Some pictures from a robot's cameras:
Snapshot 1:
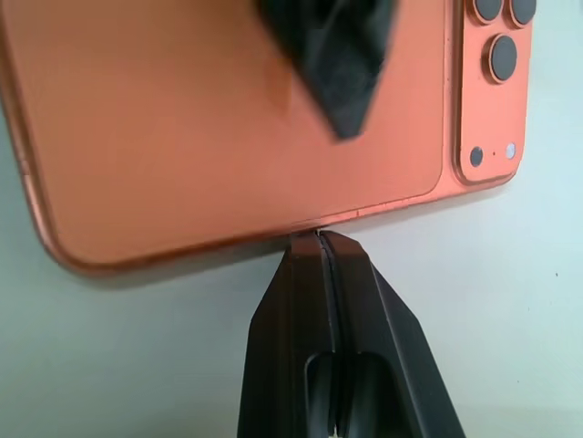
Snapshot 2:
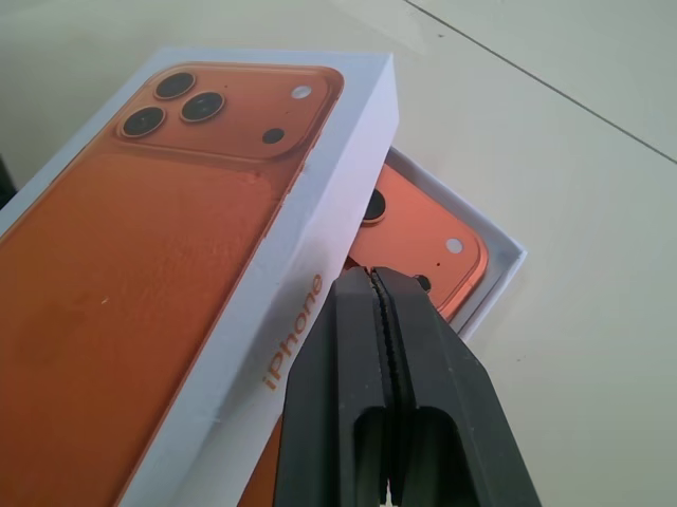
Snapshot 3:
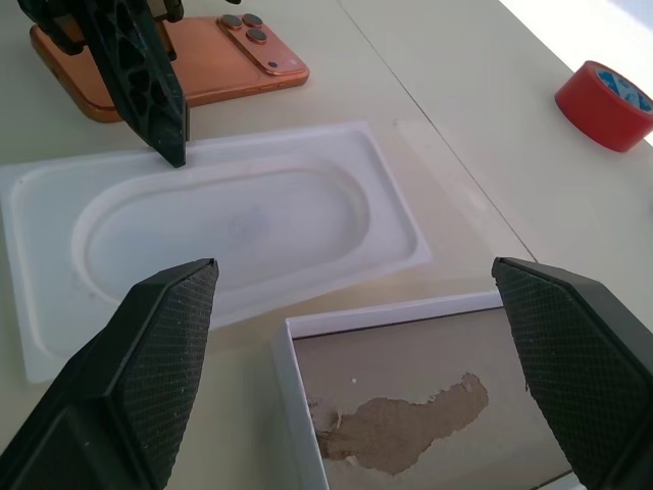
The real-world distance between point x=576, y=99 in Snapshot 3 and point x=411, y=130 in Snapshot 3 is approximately 26.2 cm.
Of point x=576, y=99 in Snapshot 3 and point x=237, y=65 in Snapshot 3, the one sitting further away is point x=576, y=99 in Snapshot 3.
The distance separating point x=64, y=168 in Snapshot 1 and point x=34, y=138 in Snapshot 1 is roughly 0.7 cm.
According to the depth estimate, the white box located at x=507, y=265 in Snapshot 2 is 16.3 cm from the camera.
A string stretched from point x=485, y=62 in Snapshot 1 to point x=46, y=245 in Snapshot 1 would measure 13.7 cm.
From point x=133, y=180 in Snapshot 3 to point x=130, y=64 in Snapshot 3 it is 5.2 cm.
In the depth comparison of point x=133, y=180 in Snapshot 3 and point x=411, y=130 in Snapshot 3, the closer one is point x=133, y=180 in Snapshot 3.
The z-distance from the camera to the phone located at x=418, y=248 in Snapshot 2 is 15.5 cm.
